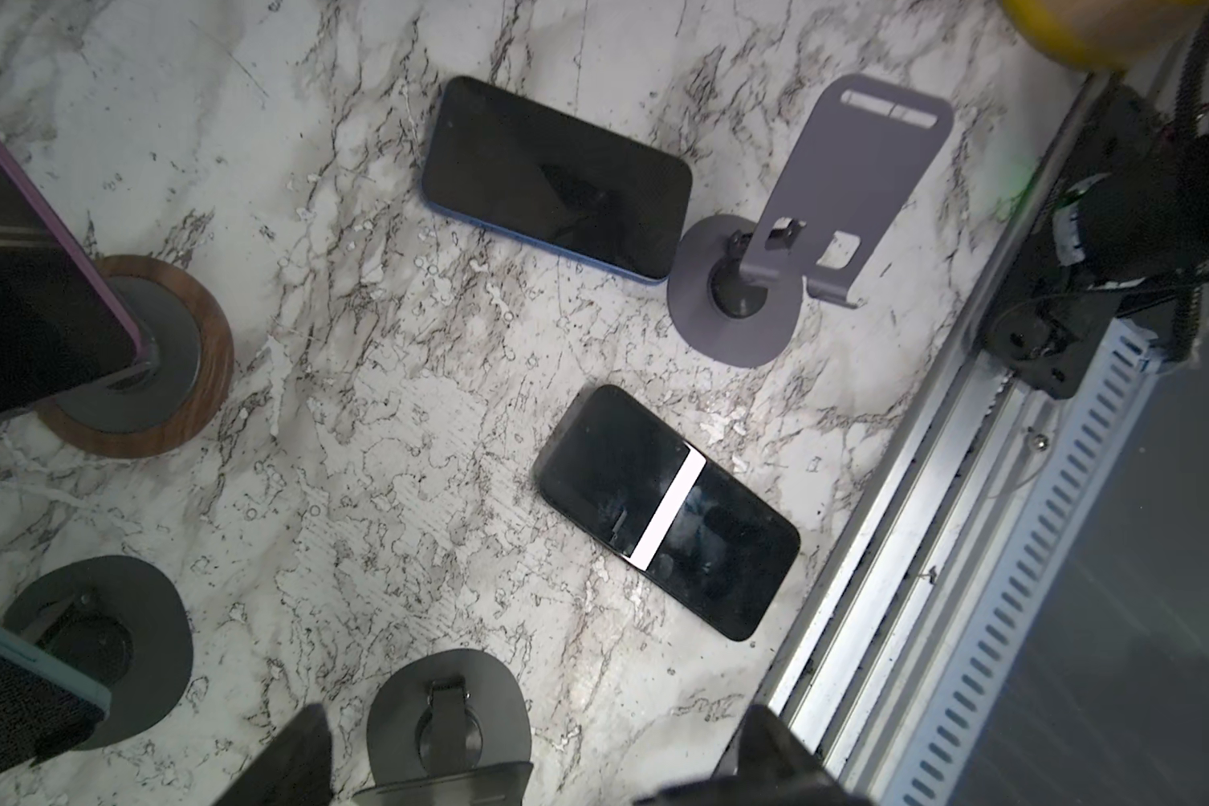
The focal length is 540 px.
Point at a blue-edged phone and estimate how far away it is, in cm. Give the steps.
Pixel: (527, 172)
Edge pixels: (433, 136), (683, 226)
Apparent size = sqrt((683 - 433)**2 + (226 - 136)**2) = 266 px
Physical size ~ 14.5 cm
Depth = focal length * physical size / apparent size = 540 * 14.5 / 266 = 29.4 cm
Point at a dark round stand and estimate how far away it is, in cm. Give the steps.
Pixel: (103, 613)
Edge pixels: (65, 566), (157, 722)
Apparent size = sqrt((157 - 65)**2 + (722 - 566)**2) = 181 px
Physical size ~ 8.3 cm
Depth = focal length * physical size / apparent size = 540 * 8.3 / 181 = 24.8 cm
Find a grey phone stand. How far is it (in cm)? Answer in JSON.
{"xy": [874, 136], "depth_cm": 21.7}
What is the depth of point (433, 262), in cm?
29.0
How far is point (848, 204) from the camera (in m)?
0.235
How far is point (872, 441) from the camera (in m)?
0.324
